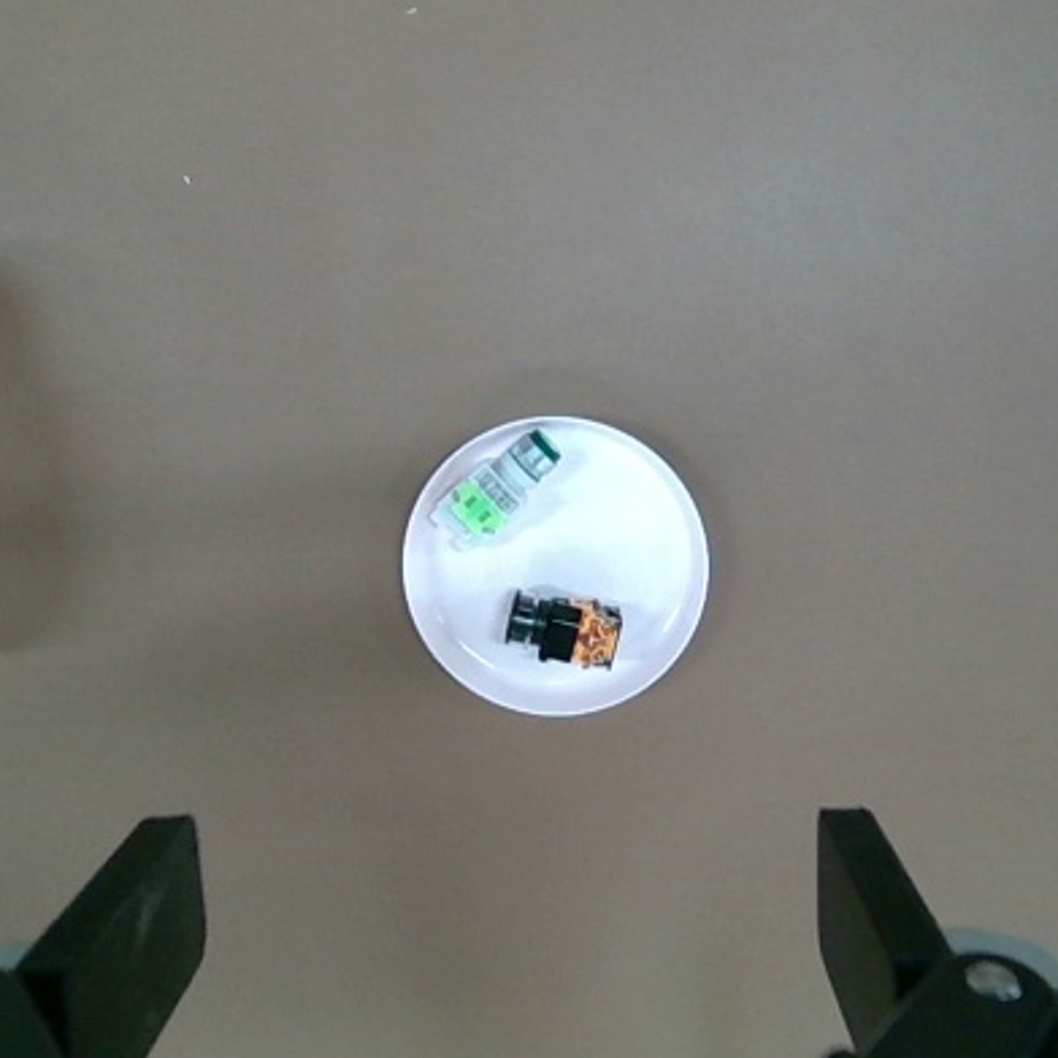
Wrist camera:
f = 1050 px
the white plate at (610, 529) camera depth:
0.645 m.
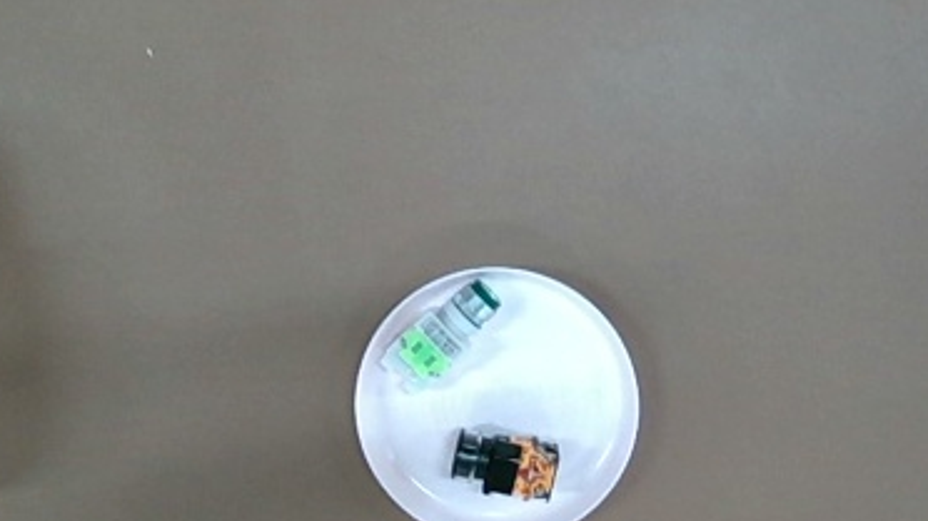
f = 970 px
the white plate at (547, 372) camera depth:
0.641 m.
